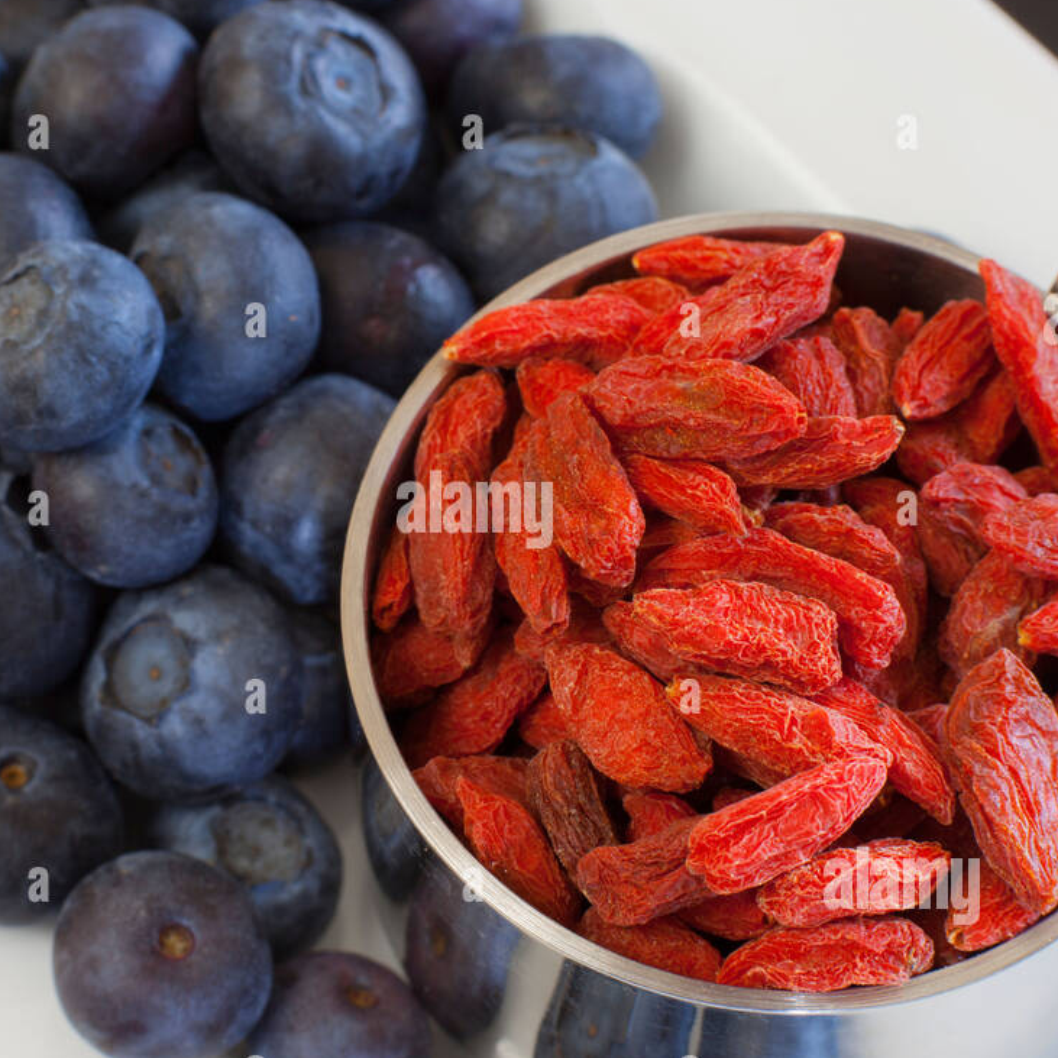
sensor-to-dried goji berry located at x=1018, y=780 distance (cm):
14.2
